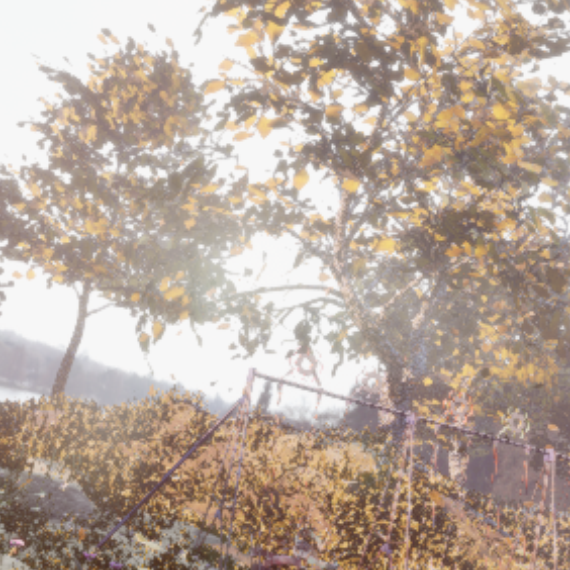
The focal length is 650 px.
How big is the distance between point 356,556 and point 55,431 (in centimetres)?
1622

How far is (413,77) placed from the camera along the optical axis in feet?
97.7

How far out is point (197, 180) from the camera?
2828 centimetres

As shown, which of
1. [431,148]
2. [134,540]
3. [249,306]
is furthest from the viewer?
[249,306]

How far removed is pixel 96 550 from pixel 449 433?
2017 inches

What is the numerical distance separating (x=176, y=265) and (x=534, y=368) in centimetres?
3335

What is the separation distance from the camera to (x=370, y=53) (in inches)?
1016

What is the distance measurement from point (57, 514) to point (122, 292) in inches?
1639

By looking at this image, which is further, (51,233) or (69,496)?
(51,233)

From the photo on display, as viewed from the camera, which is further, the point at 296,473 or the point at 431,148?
the point at 431,148

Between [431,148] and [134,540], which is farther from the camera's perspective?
[431,148]

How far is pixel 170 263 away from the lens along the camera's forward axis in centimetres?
4858

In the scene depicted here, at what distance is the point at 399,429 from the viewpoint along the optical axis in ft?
130

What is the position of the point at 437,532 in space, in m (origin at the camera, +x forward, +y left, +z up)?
(30.33, -6.82, -11.50)

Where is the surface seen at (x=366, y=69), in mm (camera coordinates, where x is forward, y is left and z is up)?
(27760, -3126, 8749)

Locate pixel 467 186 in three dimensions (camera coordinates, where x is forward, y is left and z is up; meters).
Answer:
(34.18, -8.86, 4.79)

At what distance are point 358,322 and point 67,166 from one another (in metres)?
33.5

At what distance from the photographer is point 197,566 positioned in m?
18.0

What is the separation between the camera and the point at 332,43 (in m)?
25.0

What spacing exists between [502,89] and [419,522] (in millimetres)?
18194

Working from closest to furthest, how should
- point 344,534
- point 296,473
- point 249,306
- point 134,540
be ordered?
point 134,540, point 344,534, point 296,473, point 249,306

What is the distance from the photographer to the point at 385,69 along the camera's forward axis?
28.6 metres

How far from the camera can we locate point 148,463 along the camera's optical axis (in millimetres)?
30880
